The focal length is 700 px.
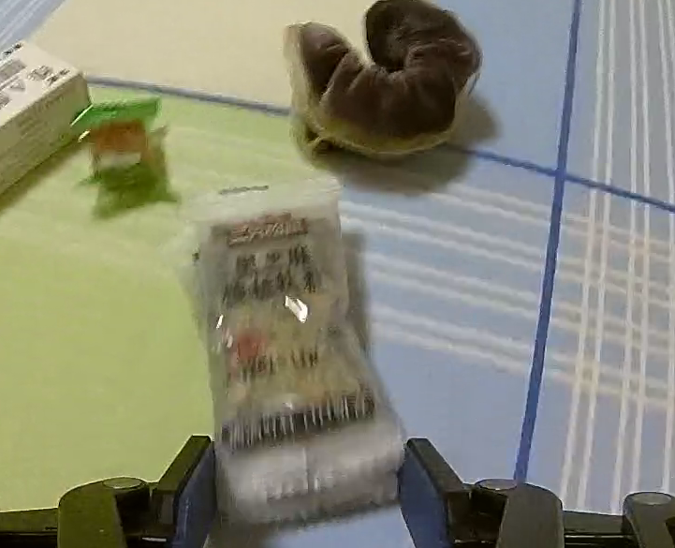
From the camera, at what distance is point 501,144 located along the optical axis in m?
0.24

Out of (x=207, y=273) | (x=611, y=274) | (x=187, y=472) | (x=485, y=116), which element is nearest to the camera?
(x=187, y=472)

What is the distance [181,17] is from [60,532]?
246mm

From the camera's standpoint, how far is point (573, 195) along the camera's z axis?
22.8 centimetres

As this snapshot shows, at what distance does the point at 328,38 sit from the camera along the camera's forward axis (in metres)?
0.22

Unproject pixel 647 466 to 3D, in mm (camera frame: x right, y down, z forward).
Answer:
(85, 52, 173)

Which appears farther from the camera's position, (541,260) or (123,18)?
(123,18)

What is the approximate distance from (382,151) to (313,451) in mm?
113

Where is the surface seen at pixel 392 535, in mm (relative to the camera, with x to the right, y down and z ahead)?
(14, 63, 162)

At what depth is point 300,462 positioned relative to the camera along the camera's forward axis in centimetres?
13.6

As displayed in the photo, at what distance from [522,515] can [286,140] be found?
0.574ft

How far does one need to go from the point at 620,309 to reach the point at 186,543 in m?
0.15

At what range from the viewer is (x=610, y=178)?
0.764 feet

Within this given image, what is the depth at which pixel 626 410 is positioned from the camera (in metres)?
0.18

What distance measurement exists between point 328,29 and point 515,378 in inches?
4.96

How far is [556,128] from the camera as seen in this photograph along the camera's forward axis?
24.6 cm

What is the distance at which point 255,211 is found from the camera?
15.9cm

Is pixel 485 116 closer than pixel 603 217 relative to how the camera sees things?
No

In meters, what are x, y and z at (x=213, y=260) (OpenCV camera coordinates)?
(-0.028, -0.003, 0.156)

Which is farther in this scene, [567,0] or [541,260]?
[567,0]

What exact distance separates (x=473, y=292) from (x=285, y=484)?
93 millimetres

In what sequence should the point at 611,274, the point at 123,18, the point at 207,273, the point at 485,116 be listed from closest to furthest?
the point at 207,273 → the point at 611,274 → the point at 485,116 → the point at 123,18

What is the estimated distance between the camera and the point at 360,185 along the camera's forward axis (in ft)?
0.74
